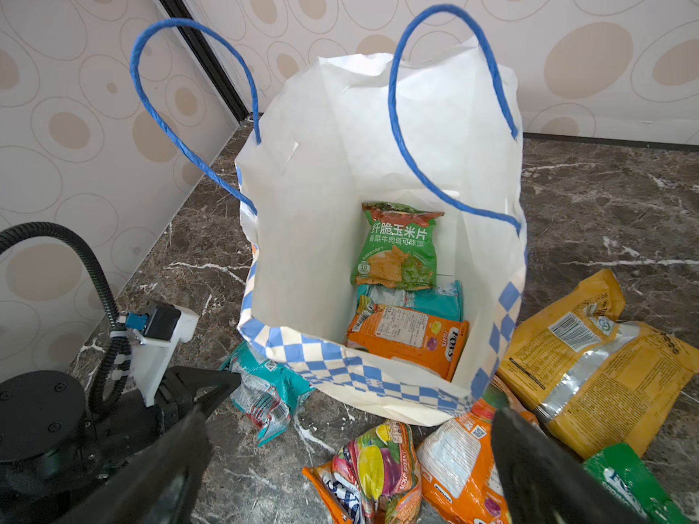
Query: In the image, which direction should the yellow-orange packet near (598, 374) be nudged to increase its distance from the teal packet near (437, 301), right or left?
Result: right
Query: If a banner gradually covered the image from the bottom up, which of the green snack packet near (397, 260) or the yellow-orange packet near (598, 374) would be hidden first?
Result: the yellow-orange packet
Query: If the column index for the yellow-orange packet near (598, 374) were accidentally copied from the teal packet near (437, 301), would it be too small or too large, with columns numbered left to right?
Result: too small
Query: If you crop this photo a little at a time from the top edge, which of the green snack packet near (397, 260) or the yellow-orange packet near (598, 374) gets cut off first?
Result: the green snack packet
Query: Would you agree or disagree with calling it a mistake to say the green snack packet near (397, 260) is left of the gripper from the camera's view?
Result: agree
